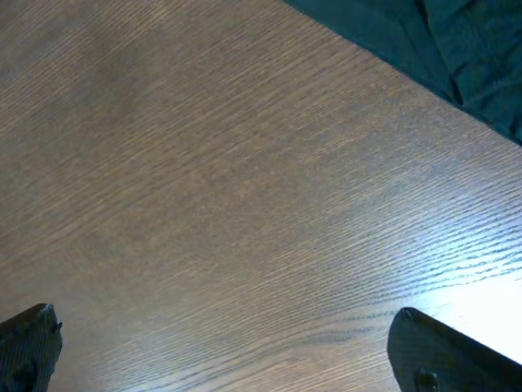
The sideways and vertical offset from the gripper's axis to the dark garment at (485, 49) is 16.5 cm to the right and 6.2 cm up.
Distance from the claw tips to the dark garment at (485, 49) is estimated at 24.6 cm.
